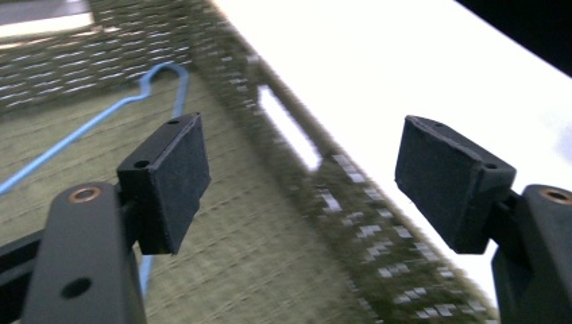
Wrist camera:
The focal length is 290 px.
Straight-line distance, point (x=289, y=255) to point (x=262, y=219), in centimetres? 3.9 cm.
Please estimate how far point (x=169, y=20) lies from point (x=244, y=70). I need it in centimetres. 11.8 cm.
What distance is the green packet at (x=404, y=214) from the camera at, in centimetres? Not in frame.
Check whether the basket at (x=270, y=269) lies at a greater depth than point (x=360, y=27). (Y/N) N.
